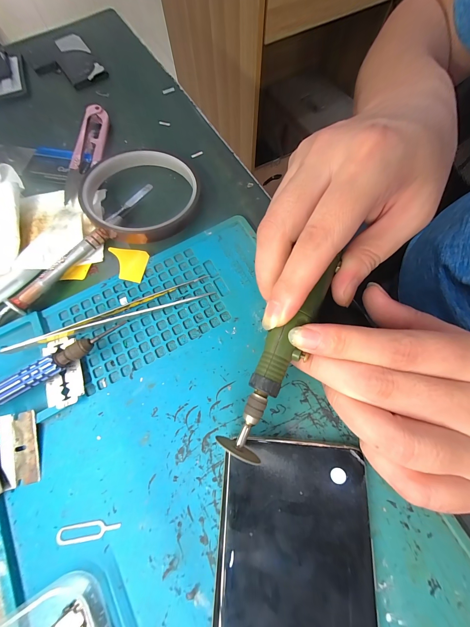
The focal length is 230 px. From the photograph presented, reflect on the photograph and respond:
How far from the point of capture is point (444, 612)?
0.356 ft

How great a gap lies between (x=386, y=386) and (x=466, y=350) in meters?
0.04

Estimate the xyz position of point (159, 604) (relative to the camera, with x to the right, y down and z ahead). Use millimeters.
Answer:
(-37, 143, 112)

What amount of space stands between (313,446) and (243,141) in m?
0.94

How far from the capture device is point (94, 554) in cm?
11.8

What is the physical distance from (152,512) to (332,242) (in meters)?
0.17

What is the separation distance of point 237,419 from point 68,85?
345mm

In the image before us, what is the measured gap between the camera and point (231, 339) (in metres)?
0.15

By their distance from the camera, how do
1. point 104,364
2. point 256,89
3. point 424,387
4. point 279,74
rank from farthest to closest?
point 279,74 → point 256,89 → point 104,364 → point 424,387

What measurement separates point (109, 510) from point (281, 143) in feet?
4.42

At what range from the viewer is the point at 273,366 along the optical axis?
11.7 centimetres

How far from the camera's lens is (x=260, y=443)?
12.6cm

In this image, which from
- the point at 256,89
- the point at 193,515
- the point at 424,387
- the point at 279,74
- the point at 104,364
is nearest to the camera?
the point at 424,387

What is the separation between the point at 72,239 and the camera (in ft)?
0.55

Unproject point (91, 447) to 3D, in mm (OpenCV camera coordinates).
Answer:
(-84, 78, 134)

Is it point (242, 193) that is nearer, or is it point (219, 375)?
point (219, 375)

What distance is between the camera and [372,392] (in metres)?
0.10

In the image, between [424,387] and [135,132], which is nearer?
[424,387]

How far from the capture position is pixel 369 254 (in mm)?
128

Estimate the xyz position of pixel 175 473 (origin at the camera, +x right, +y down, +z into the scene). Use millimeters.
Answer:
(-34, 90, 129)

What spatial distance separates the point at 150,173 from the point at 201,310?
132 mm

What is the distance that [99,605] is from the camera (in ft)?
0.36

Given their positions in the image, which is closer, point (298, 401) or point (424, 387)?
point (424, 387)
